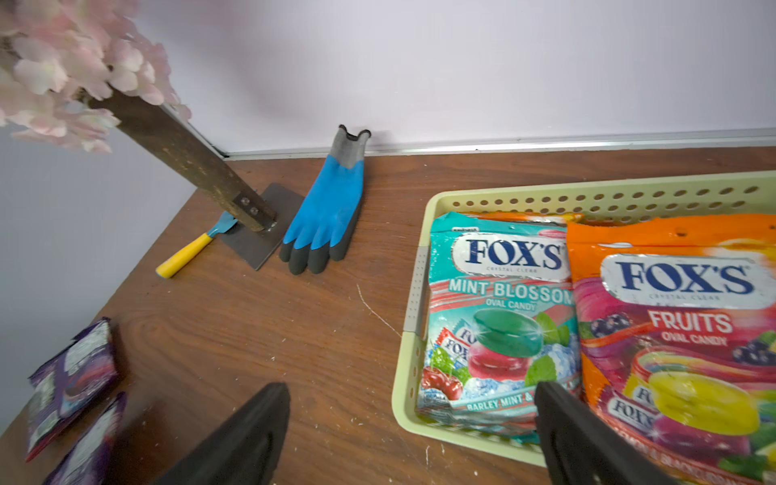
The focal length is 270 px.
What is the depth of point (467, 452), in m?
0.247
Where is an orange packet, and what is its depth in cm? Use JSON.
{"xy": [680, 319], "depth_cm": 18.2}
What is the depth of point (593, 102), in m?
0.345
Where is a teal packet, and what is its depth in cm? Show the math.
Pixel: (499, 319)
Opposite edges: (428, 322), (577, 334)
Apparent size = √((577 − 428)² + (334 − 322)²) = 149 px
Real size ≈ 11.5 cm
Depth = focal length × real size / apparent size = 270 × 11.5 / 149 = 20.8 cm
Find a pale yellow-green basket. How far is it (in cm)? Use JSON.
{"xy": [404, 370], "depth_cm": 22.2}
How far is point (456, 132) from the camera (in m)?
0.440
